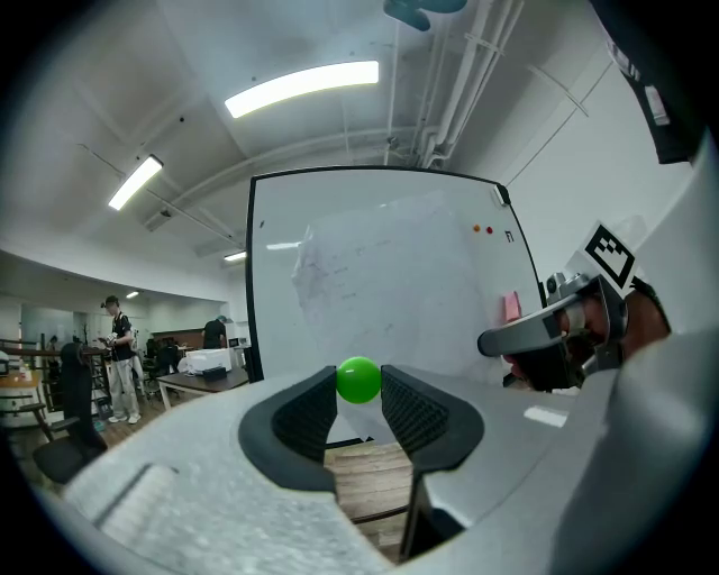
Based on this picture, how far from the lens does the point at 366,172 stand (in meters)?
0.575

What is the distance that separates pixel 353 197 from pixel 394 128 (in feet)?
6.931

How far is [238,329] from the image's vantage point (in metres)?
4.049

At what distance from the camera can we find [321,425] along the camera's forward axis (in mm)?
89

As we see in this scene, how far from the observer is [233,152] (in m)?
1.761

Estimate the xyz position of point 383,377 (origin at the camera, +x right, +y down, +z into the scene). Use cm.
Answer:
(1.6, 6.3, 10.5)

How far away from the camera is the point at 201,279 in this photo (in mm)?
3569

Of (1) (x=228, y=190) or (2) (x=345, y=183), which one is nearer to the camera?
(2) (x=345, y=183)

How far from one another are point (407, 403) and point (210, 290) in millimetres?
5518

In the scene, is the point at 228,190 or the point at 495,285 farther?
the point at 228,190

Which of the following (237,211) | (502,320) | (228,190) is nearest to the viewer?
(502,320)

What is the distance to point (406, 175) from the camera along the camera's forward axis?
600 millimetres

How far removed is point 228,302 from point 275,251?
5090 millimetres

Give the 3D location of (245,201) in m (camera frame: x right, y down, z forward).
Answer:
(-2.148, -1.567, 2.655)

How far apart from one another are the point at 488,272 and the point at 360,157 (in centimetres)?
246.2

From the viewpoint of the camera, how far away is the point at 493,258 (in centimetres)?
58.4

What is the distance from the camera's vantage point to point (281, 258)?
1.534 ft

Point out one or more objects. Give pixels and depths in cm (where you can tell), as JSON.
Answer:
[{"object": "whiteboard", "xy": [383, 271]}, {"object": "green ball", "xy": [360, 377], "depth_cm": 10.8}]
